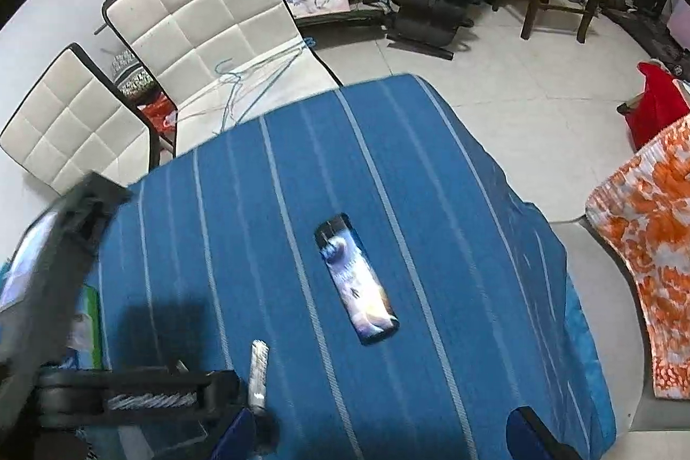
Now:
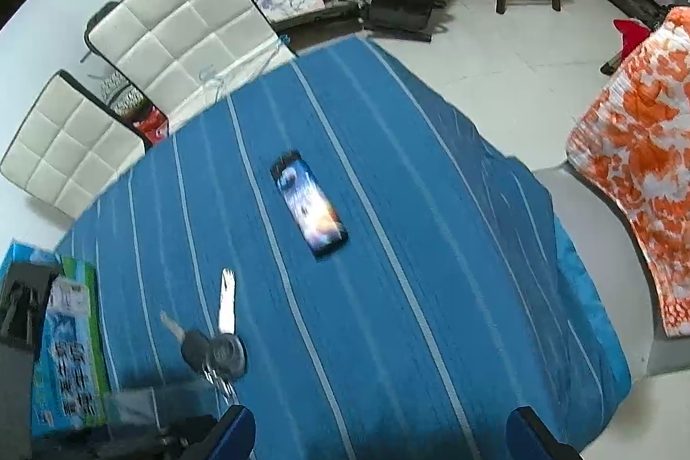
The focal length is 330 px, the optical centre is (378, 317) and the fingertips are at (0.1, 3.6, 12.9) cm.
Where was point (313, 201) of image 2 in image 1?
[363, 280]
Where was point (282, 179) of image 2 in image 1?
[329, 248]
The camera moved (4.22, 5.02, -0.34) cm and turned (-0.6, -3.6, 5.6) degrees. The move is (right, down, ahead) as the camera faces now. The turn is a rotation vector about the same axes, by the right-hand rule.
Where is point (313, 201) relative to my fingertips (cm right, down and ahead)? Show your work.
In image 1: (363, 280)
Lens distortion: too large to triangulate
Depth by eye ≈ 19.1 cm
Right of the camera ≈ -4.0 cm
Down from the camera ≈ -7.2 cm
Offset = (right, down, depth) - fingertips = (-4.0, -7.2, 19.1) - (0.1, 3.6, 12.9) = (-4.1, -10.8, 6.2) cm
Between the fingers? no
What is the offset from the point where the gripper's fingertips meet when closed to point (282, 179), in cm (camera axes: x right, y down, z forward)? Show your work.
In image 1: (329, 248)
Lens distortion: too large to triangulate
Depth by eye ≈ 19.8 cm
Right of the camera ≈ -6.4 cm
Down from the camera ≈ -9.2 cm
Offset = (right, down, depth) - fingertips = (-6.4, -9.2, 19.8) - (0.1, 3.6, 12.9) = (-6.5, -12.8, 6.9) cm
Between the fingers? no
